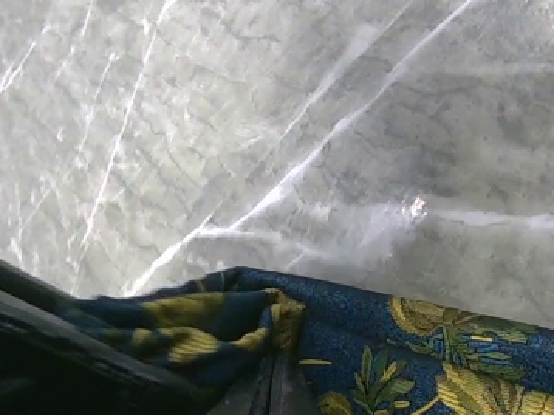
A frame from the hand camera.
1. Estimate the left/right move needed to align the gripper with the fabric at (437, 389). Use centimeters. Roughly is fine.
Right: 3 cm.
